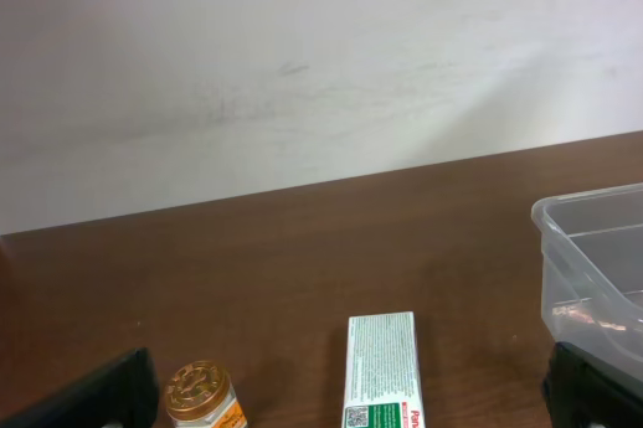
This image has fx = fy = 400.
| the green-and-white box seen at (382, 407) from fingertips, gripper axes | Right: 1.8 cm, down: 13.5 cm, forward: 10.0 cm. |
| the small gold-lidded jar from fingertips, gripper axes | Left: 9.0 cm, down: 13.0 cm, forward: 9.5 cm. |
